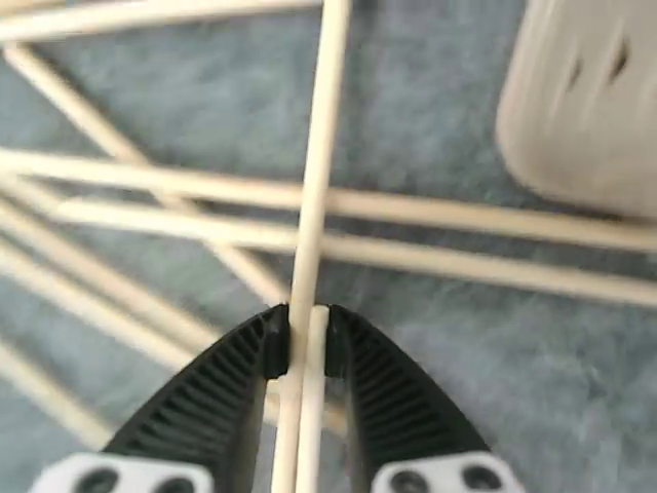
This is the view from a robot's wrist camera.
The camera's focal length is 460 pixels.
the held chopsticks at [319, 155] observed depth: 13 cm
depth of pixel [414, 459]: 8 cm
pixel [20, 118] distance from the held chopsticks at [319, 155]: 10 cm
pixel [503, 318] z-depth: 14 cm
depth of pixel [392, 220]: 14 cm
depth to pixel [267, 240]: 14 cm
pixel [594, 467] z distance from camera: 15 cm
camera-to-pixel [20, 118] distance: 15 cm
